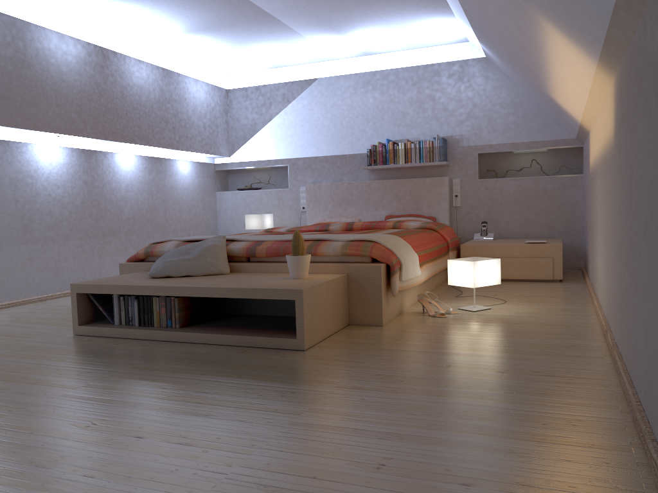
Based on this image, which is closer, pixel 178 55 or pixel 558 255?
pixel 558 255

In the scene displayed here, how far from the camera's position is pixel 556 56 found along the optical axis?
3.14 meters

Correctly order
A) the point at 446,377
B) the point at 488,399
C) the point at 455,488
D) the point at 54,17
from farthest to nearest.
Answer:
the point at 54,17 → the point at 446,377 → the point at 488,399 → the point at 455,488

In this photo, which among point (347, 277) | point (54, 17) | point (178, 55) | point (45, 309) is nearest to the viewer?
point (347, 277)

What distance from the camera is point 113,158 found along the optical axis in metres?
5.53

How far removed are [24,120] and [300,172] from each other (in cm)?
311

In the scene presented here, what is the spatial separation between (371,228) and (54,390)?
3.43 m

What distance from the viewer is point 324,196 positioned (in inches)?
257

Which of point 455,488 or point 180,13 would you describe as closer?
point 455,488

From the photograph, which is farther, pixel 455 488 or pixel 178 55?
pixel 178 55

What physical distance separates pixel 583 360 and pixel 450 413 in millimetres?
902

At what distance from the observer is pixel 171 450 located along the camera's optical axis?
167 centimetres

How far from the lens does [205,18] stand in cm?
495

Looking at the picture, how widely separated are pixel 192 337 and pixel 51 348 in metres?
0.75

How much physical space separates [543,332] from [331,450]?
1807 millimetres

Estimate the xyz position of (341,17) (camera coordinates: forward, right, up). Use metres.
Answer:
(5.03, 0.11, 2.03)

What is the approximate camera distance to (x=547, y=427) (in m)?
1.74

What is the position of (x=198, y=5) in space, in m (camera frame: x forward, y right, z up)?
(4.64, -1.06, 1.96)

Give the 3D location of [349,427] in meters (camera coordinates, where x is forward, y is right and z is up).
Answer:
(1.81, 0.07, -0.57)

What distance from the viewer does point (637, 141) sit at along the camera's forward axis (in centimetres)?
185

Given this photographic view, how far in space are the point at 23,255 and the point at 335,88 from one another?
3.69 m

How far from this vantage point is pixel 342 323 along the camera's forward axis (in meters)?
3.28

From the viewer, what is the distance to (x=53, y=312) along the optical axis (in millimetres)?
4180
